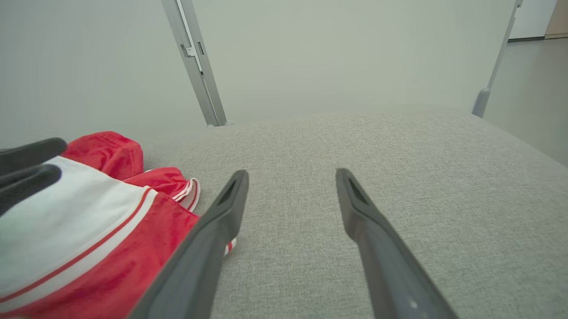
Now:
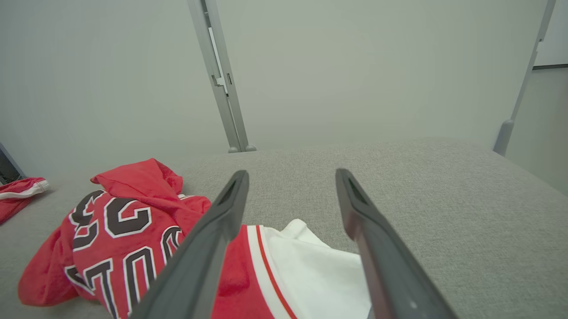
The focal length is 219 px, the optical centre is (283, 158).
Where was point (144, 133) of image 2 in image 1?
[111, 113]
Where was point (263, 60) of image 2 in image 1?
[237, 27]
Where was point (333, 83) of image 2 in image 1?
[314, 52]
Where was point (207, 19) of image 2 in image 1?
out of view
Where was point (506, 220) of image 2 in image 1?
[492, 177]
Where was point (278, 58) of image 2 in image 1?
[253, 25]
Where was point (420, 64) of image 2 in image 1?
[401, 30]
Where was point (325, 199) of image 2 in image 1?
[309, 166]
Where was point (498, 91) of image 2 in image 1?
[476, 59]
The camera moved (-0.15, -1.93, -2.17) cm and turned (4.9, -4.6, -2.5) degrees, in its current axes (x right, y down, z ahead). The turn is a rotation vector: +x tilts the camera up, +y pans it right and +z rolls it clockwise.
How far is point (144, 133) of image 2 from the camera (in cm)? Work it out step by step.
Same point in image 1: (111, 113)
Lens distortion: small
Without the rotation = (111, 113) rotated by (-4.9, 4.6, 2.5) degrees = (142, 128)
Shift in y = 128 - 133 = -5 px, too small to triangulate
Depth: about 81.3 cm
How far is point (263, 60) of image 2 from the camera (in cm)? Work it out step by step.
Same point in image 1: (237, 27)
Lens distortion: small
Without the rotation = (237, 27) rotated by (-4.9, 4.6, 2.5) degrees = (262, 51)
Shift in y = 51 - 60 = -9 px, too small to triangulate
Depth: about 67.7 cm
